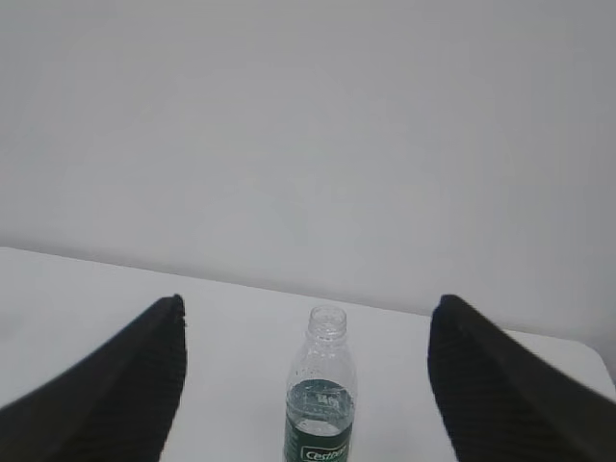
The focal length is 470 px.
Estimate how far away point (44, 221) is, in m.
0.713
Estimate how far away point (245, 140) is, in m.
0.591
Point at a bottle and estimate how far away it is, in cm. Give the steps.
Location: (321, 384)
Edges: (288, 383), (356, 386)
Apparent size = sqrt((356 - 288)**2 + (386 - 383)**2) = 68 px
Physical size ~ 5.7 cm
Distance from the camera = focal length * physical size / apparent size = 470 * 5.7 / 68 = 39.4 cm
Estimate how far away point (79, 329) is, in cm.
58.9
